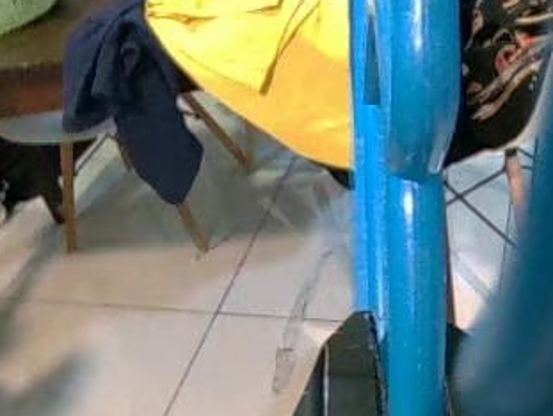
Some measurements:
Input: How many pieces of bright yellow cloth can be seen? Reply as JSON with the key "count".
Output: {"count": 1}
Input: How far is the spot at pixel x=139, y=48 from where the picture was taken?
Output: roughly 868 millimetres
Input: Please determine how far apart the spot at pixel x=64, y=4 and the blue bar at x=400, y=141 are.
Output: roughly 1055 millimetres
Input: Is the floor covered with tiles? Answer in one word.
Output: Yes
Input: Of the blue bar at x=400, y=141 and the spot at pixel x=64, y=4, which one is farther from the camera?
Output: the spot at pixel x=64, y=4
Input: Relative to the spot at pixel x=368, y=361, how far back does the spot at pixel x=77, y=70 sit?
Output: roughly 797 millimetres
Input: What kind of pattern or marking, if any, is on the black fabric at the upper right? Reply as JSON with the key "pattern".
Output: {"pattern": "reddish and pale printed design"}
